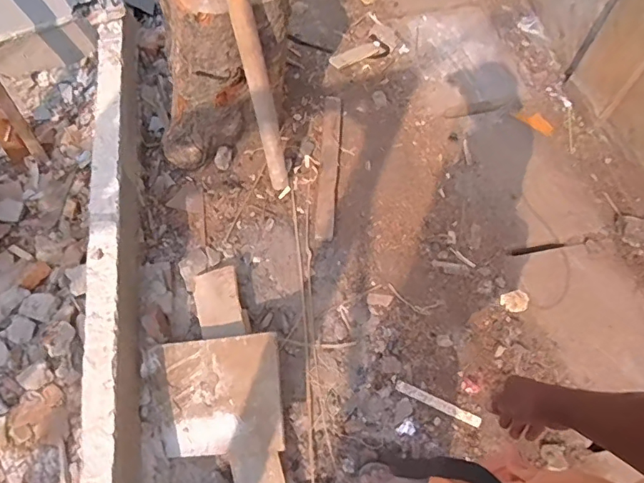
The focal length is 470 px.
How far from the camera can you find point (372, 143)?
5.529 ft

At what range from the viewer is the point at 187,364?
1189 millimetres

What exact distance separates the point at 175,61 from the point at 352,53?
2.607ft

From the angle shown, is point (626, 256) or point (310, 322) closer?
point (310, 322)

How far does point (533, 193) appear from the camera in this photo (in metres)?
1.669

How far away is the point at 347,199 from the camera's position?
61.29 inches

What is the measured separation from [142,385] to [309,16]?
146.4 cm

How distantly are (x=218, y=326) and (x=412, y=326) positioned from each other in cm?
55.7

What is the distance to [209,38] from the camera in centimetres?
116.3

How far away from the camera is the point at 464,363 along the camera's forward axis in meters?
1.360

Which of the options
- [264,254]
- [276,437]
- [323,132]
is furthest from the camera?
[323,132]

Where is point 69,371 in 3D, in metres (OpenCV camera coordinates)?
(-0.638, 0.328, 1.171)

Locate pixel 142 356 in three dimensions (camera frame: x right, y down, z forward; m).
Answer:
(-0.467, 0.298, 1.213)

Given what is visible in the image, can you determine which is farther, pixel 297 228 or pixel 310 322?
pixel 297 228

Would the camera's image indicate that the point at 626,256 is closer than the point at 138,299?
No

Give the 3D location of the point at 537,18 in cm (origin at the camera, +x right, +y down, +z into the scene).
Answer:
(89.2, -92.6, 201.0)

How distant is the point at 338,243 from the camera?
58.80 inches

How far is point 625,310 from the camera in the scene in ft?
4.854

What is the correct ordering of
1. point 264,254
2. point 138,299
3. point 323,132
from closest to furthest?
1. point 138,299
2. point 264,254
3. point 323,132

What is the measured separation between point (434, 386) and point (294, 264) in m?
0.531

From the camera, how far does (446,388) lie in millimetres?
1326

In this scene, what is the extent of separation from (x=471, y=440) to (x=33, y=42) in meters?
1.798

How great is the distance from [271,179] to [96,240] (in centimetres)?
56.5
